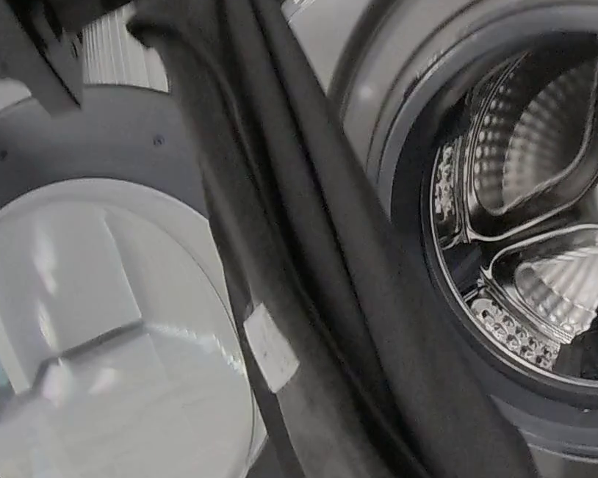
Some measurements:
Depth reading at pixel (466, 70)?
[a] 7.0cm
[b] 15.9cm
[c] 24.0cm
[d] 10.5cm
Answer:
c
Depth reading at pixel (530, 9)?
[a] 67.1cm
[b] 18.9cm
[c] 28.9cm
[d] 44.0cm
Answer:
b
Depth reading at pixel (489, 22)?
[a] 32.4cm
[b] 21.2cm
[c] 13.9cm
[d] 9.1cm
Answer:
b
